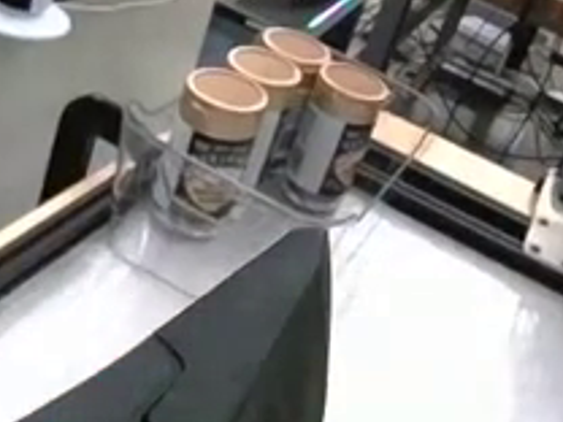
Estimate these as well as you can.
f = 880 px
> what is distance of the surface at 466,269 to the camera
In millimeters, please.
Its depth is about 730 millimeters.
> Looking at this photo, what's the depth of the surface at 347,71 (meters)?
It's roughly 0.699 meters from the lens.
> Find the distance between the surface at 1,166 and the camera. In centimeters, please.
Its depth is about 208.7 centimeters.
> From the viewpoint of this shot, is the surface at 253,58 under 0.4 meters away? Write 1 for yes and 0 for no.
0
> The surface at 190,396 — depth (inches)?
The surface at 190,396 sits about 2.6 inches away.
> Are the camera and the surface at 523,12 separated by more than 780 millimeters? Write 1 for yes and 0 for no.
1
